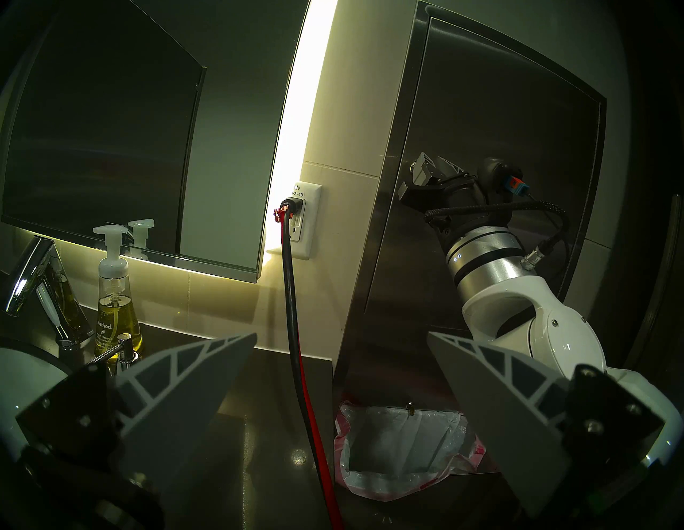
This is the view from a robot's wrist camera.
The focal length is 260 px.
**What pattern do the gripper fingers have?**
They have a row of angular cutouts separated by slanted ribs.

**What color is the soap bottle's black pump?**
The pump is white, not black.

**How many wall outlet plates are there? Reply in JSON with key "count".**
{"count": 1}

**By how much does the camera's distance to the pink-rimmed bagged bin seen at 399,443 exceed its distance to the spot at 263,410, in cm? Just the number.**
28

